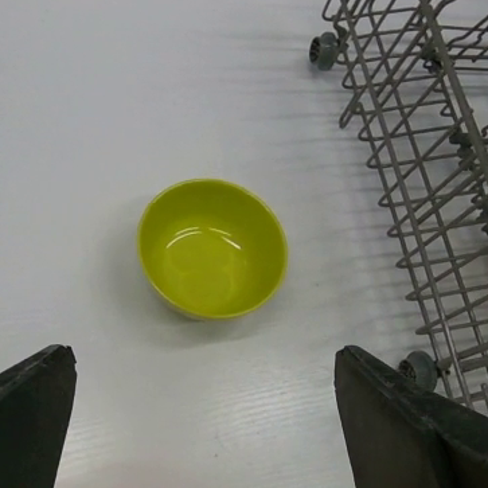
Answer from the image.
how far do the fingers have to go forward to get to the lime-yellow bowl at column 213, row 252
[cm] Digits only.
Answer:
22.0
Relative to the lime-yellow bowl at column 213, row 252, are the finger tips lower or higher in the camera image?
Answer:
lower
